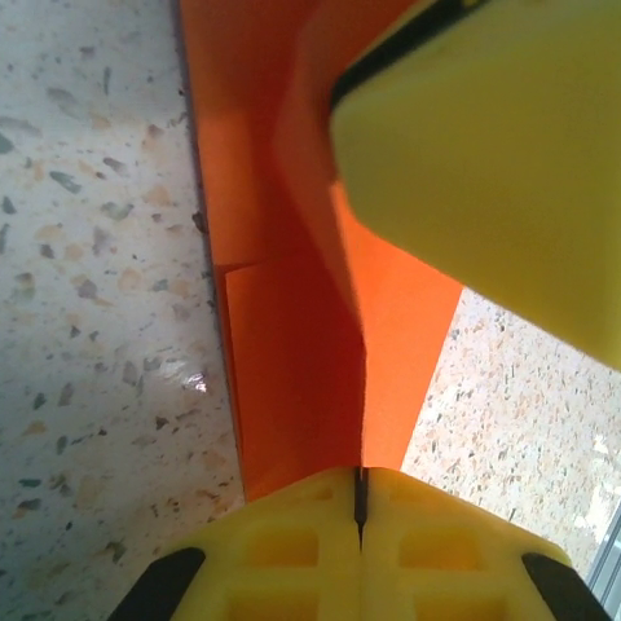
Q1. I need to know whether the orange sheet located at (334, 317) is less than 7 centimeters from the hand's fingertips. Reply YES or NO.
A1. YES.

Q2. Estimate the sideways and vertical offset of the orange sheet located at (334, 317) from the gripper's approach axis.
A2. Left 0.6 centimeters, then up 2.8 centimeters.

